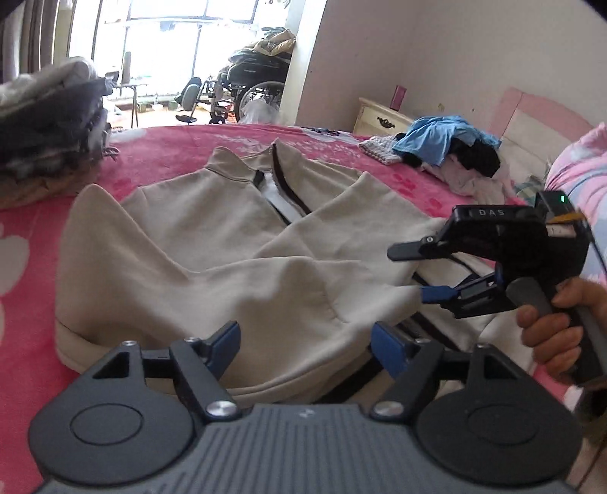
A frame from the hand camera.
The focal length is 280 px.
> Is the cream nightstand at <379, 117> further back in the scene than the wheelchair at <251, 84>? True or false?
False.
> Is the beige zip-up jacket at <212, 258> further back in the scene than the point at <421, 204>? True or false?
False.
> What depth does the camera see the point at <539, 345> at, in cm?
15.4 cm.
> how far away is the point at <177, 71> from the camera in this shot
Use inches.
96.8 in.
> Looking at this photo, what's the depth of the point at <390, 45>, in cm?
147.8 cm.
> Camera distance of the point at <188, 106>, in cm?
194.0 cm.
